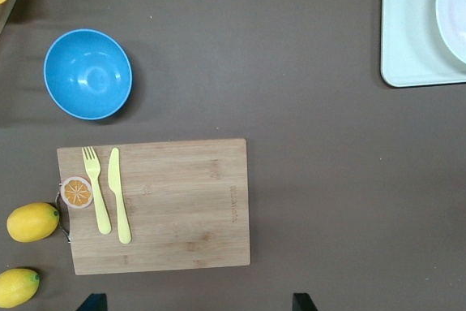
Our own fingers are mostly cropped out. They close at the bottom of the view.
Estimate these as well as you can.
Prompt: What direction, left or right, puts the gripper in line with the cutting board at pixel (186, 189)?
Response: left

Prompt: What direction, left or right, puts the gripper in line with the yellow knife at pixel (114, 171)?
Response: left

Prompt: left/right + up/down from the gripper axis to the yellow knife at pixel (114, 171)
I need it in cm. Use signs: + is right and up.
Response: [-17.7, 4.5]

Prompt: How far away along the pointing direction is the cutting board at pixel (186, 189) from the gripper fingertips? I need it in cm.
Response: 40.4

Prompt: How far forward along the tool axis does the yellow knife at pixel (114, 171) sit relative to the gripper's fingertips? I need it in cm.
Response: 39.4

